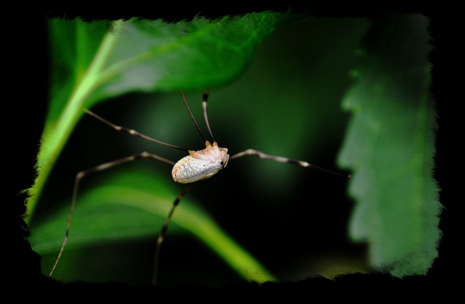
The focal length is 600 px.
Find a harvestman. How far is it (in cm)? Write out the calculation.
Pixel: (181, 169)
Edge pixels: (71, 204), (348, 176)
Span in the image = sqrt((348 - 71)^2 + (204 - 176)^2) = 278 px
True span ≈ 2.8 cm
Depth = focal length * true span / span in the image = 600 * 2.8 / 278 = 6.0 cm
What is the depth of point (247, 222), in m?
0.071
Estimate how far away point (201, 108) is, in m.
0.066
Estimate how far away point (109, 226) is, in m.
0.060
